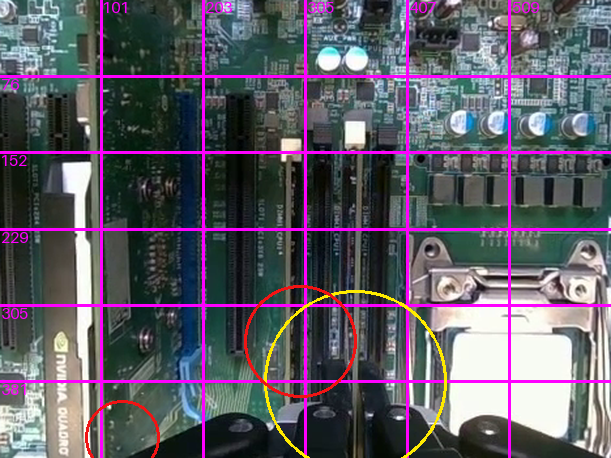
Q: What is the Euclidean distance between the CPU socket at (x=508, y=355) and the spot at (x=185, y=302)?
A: About 12 centimeters.
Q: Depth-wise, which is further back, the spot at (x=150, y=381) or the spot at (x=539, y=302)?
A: The spot at (x=539, y=302) lies farther out.
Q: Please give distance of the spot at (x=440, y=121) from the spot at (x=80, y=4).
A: That's roughly 13 centimeters.
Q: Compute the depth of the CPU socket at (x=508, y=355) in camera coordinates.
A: 18 centimeters.
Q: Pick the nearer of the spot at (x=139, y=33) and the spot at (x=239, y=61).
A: Should be the spot at (x=139, y=33).
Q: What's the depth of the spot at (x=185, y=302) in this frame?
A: Depth: 18 centimeters.
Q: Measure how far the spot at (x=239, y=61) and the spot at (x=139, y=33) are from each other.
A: roughly 5 centimeters
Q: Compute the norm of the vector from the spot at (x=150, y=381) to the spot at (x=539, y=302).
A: Around 13 centimeters, point to point.
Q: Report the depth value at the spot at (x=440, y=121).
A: It's 18 centimeters away.
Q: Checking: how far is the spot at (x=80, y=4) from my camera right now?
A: Roughly 18 centimeters from the viewpoint.
